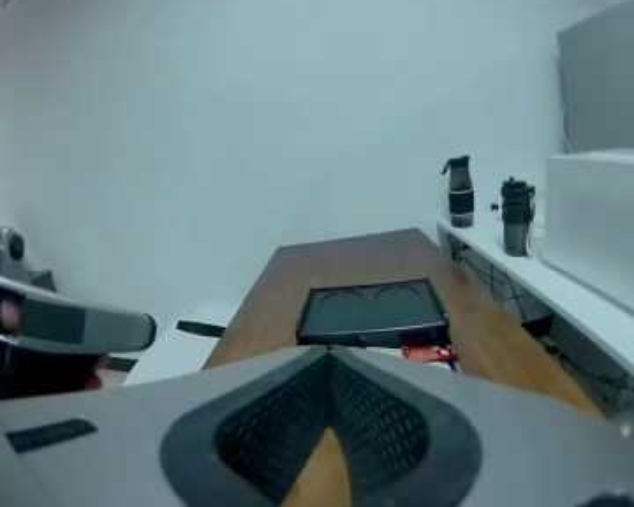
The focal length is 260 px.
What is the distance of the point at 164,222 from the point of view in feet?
3.674

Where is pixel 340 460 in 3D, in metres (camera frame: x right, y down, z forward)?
(0.026, 0.248, 0.280)

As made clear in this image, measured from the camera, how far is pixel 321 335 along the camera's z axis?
0.417 m

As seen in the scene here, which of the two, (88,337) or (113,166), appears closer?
(88,337)

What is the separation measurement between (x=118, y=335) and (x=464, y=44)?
1.255m

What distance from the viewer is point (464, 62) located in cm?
78.5

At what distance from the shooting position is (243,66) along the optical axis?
864 millimetres

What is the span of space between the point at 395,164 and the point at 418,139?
13.2 centimetres

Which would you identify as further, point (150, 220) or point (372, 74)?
point (150, 220)

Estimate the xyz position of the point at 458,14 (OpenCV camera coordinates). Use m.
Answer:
(0.553, -0.918, 0.714)

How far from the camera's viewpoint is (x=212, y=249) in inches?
45.06

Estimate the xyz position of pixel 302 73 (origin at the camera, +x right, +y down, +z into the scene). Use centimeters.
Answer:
(-6.1, -67.4, 86.2)

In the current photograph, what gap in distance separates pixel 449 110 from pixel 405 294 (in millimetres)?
814

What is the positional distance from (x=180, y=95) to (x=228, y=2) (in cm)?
43.4

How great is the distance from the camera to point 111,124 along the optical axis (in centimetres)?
97.3

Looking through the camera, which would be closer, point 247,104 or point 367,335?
point 367,335

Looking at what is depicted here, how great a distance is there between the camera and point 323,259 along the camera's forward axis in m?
0.901

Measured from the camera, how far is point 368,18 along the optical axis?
2.503ft

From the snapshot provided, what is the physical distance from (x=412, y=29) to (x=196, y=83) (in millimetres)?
886

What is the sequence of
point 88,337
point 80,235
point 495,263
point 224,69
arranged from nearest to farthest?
point 88,337 → point 495,263 → point 224,69 → point 80,235

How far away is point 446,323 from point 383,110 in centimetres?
82.5

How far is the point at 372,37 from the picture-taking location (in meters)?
0.791

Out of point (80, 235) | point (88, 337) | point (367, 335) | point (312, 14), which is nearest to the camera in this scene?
point (88, 337)
